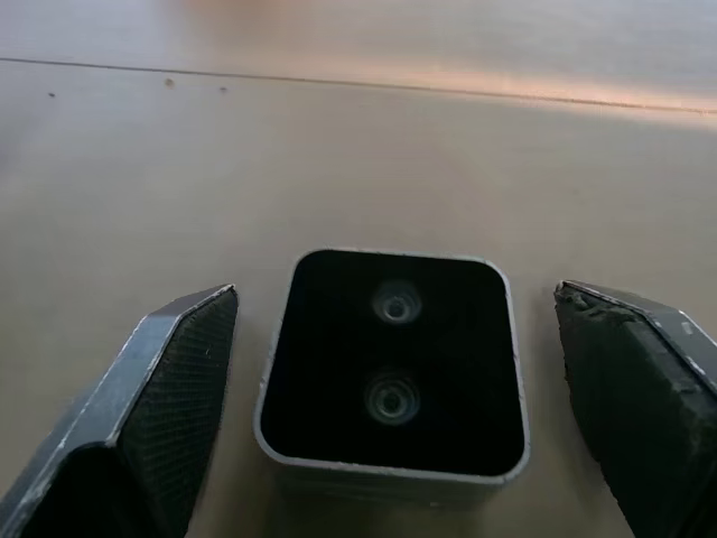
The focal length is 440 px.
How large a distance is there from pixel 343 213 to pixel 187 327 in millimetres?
63

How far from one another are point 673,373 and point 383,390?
47 mm

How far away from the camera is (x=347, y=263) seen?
9.3cm

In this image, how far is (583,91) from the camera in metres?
0.169

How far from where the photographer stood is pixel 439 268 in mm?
94

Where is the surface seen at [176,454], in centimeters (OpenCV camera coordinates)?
(-2.7, 2.9, 6.8)

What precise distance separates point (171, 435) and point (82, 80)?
175 millimetres

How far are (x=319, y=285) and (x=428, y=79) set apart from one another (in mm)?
120

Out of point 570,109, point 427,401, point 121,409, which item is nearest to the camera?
point 121,409

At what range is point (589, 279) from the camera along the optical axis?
0.365ft

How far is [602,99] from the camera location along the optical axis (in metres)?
0.166

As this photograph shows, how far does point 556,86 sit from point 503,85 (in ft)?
0.068

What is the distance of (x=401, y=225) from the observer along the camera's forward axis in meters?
0.124

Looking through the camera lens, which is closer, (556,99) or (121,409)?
(121,409)

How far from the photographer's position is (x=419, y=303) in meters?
0.095

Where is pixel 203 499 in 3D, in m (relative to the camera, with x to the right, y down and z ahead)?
(-0.029, 0.044, 0.083)

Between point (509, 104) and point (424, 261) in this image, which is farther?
point (509, 104)

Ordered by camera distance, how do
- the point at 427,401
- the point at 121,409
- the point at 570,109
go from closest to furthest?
the point at 121,409 → the point at 427,401 → the point at 570,109

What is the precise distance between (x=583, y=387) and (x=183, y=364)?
2.89 inches

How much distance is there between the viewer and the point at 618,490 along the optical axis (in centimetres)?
7.1

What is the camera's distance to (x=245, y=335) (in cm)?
10.3

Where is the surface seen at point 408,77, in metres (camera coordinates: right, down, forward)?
(0.022, -0.076, 0.176)
